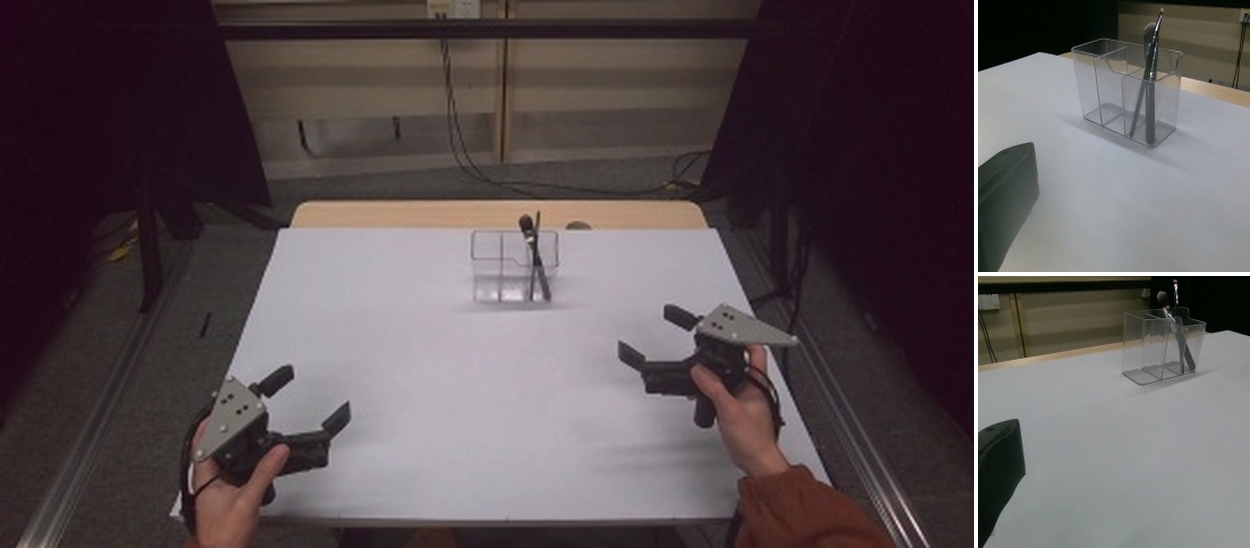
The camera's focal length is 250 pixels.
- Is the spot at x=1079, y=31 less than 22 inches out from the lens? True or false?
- False
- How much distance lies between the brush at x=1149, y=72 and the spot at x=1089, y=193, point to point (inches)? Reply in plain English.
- 6 inches or so.
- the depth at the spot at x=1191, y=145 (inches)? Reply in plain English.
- That's 11 inches.
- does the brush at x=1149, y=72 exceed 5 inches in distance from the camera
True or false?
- True
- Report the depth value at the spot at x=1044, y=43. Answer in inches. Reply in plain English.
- The spot at x=1044, y=43 sits about 41 inches away.
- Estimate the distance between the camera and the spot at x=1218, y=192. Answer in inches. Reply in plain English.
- That's 9 inches.
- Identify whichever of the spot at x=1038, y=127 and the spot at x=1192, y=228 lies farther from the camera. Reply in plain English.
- That would be the spot at x=1038, y=127.
